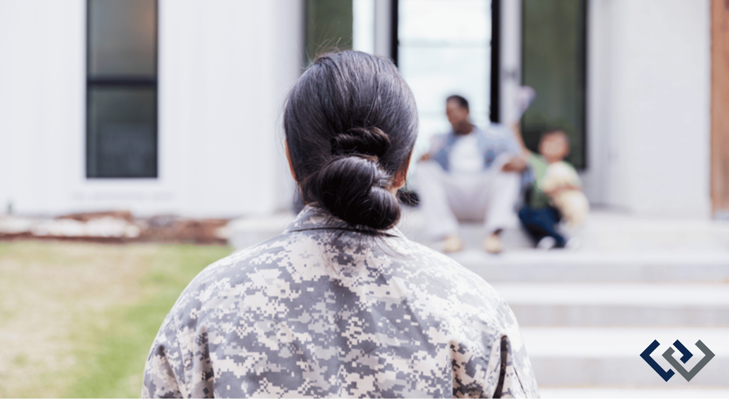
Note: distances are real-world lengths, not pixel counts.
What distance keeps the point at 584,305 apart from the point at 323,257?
4279 mm

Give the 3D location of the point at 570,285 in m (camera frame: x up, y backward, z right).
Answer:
(-0.51, -6.14, 1.24)

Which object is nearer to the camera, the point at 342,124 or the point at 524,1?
the point at 342,124

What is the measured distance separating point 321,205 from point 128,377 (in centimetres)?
364

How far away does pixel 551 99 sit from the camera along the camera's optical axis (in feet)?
35.3

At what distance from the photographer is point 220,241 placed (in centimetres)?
771

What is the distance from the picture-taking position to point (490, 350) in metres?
1.40

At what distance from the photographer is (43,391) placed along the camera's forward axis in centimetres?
468

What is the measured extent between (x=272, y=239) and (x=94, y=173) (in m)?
7.53

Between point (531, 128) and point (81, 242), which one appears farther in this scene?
point (531, 128)

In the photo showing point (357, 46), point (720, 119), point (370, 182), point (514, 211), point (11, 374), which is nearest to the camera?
point (370, 182)

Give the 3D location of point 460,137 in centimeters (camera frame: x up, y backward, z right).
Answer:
(46, -742, 70)

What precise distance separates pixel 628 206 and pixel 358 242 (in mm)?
8238

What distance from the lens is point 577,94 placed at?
35.2 feet

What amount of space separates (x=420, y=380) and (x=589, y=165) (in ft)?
32.3

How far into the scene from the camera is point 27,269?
6656mm

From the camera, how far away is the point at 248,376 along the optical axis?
1359 millimetres

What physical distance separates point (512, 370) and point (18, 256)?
6174 millimetres

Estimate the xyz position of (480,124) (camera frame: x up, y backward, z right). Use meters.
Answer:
(0.79, -10.72, 1.23)

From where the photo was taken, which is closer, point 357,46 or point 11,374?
point 11,374

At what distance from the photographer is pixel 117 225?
25.8 ft

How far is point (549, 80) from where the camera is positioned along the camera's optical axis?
10.7 m

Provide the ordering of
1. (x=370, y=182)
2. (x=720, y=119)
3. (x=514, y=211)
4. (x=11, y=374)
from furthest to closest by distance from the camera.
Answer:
(x=720, y=119)
(x=514, y=211)
(x=11, y=374)
(x=370, y=182)
